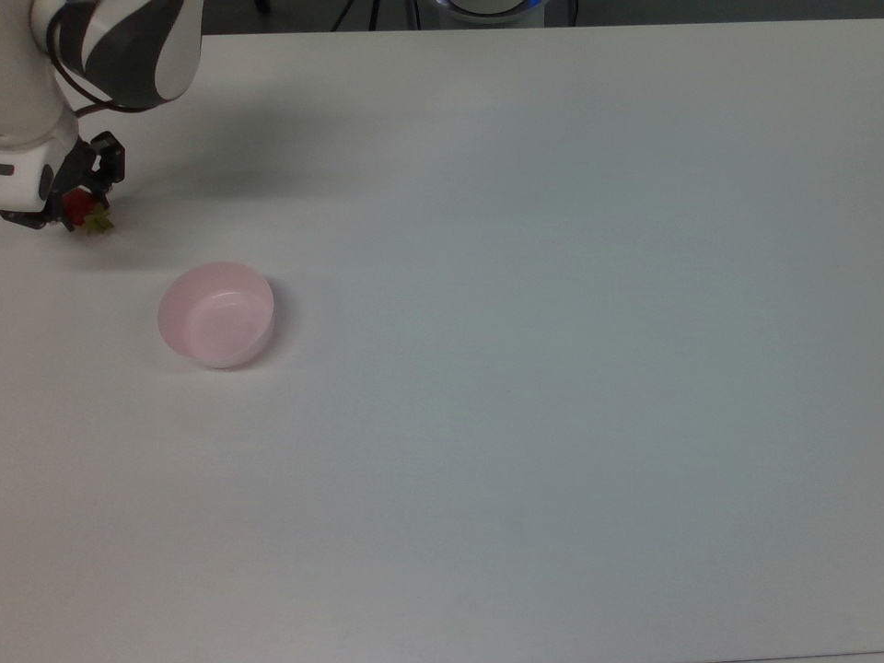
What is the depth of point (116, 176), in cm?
90.8
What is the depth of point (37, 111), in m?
0.707
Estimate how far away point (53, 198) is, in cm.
84.8
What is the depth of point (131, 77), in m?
0.687
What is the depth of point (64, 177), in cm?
80.5
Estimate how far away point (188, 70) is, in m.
0.721
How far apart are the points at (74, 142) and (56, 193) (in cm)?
9.9
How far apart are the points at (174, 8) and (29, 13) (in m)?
0.114
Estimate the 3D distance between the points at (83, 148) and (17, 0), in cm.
18.7
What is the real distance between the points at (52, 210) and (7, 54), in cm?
27.1
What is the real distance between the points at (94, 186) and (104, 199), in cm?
4.4
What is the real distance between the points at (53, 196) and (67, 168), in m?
0.067
